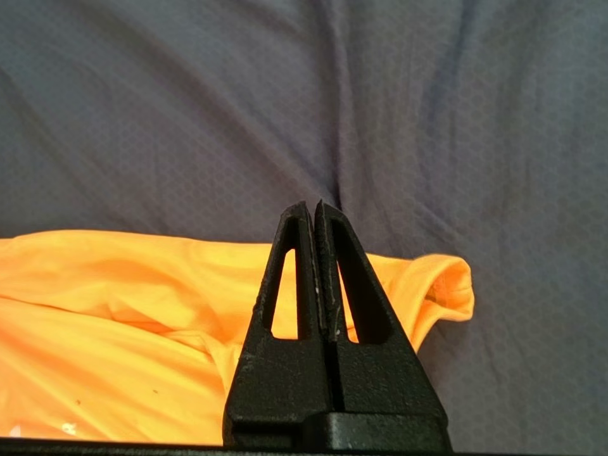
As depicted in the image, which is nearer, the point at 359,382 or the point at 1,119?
the point at 359,382

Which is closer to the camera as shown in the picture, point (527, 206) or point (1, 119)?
point (527, 206)

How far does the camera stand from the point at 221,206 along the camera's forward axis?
0.984ft

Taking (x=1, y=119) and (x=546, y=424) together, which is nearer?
(x=546, y=424)

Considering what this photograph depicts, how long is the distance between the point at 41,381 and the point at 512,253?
34.0cm

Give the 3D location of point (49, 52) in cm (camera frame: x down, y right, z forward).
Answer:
(-14.6, -21.3, 32.5)

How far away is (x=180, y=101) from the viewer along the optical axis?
0.31 meters

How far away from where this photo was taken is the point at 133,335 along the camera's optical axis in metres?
0.28

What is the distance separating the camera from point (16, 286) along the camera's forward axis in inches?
12.08

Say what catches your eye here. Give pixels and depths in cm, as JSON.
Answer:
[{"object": "garment", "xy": [90, 316], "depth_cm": 29.1}]

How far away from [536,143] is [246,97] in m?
0.20

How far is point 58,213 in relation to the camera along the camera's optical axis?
32.1 cm

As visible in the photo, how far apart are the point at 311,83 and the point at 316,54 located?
2.0 cm

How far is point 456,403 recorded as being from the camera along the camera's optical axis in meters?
0.26

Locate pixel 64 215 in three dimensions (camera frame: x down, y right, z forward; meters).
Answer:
(-0.011, -0.196, 0.321)

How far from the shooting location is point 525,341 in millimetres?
255

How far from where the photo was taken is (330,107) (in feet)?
0.94
